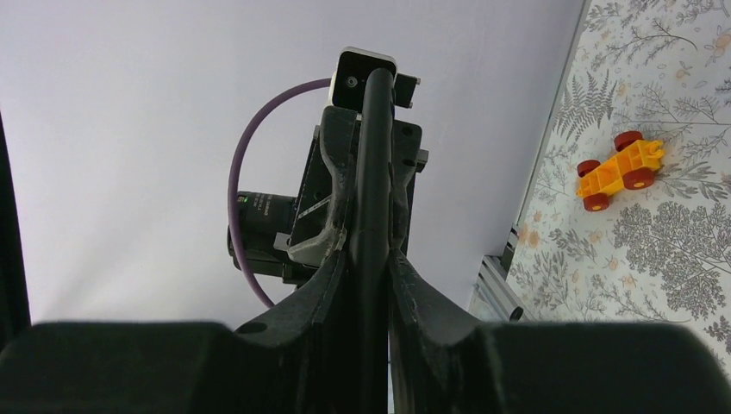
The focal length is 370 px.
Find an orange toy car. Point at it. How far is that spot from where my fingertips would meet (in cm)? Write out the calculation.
Where the fingertips would meet: pixel (367, 257), depth ~ 14.9 cm
Orange toy car: pixel (627, 170), depth ~ 40.6 cm
Forward = object depth - fingertip depth = 40.6 - 14.9 = 25.7 cm
Right of the fingertips ~ 28.5 cm
Down from the fingertips ~ -6.3 cm
Straight-line distance = sqrt(forward**2 + right**2 + down**2) = sqrt(25.7**2 + 28.5**2 + (-6.3)**2) = 38.9 cm
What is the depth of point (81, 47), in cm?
59.5
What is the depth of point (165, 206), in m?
0.702
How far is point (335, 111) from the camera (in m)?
0.236
